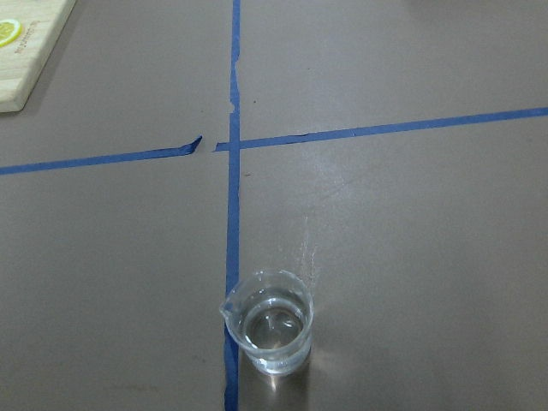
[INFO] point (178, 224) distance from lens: 33.3 centimeters
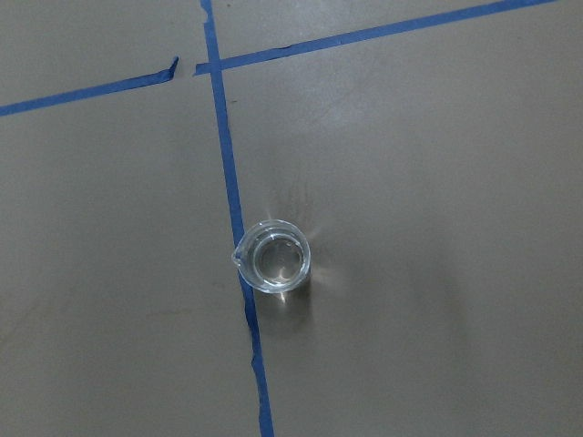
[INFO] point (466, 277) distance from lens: 32.8 centimeters
